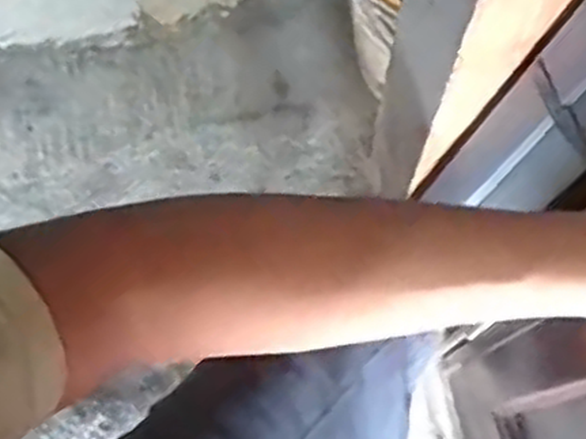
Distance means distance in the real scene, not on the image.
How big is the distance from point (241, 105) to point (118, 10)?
242 millimetres

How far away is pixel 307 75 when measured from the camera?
1.314 meters

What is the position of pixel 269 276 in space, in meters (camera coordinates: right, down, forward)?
(-0.010, 0.025, 0.384)

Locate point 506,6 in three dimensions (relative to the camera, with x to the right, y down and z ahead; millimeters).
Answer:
(154, -154, 624)

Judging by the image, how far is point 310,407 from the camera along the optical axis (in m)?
0.655

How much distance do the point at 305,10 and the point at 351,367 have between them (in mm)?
785

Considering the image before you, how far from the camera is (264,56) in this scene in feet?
4.354

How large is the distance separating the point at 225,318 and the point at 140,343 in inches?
1.50

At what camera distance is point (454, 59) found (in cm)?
69.2

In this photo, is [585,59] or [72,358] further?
[585,59]

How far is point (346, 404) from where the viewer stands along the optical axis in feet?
2.170

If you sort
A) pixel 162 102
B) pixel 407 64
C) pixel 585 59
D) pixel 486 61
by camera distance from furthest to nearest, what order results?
pixel 162 102 → pixel 407 64 → pixel 486 61 → pixel 585 59

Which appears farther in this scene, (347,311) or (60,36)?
(60,36)

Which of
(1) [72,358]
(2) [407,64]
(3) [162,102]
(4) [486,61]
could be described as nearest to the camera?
(1) [72,358]

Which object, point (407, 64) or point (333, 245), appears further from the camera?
point (407, 64)

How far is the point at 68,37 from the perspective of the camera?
1.312m

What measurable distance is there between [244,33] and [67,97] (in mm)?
279

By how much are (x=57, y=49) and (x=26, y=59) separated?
0.157ft

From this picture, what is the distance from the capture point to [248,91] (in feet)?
4.231

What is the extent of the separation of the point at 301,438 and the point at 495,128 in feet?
1.047

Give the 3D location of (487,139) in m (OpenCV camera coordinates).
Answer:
(0.175, -0.072, 0.779)

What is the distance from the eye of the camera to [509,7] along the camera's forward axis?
0.627 m

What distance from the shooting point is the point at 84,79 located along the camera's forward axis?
129.6 cm
